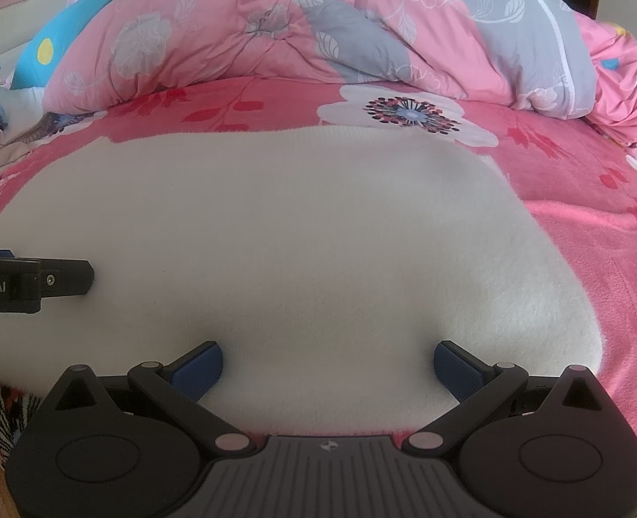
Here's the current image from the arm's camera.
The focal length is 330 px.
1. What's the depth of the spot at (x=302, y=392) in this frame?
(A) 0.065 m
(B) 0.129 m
B
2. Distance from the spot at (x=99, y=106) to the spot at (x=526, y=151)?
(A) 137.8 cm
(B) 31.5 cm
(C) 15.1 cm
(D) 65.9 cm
D
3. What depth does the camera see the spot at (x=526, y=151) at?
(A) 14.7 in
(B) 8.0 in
A
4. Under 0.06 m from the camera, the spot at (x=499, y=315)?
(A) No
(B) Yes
A
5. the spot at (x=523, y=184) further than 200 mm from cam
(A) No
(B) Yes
B
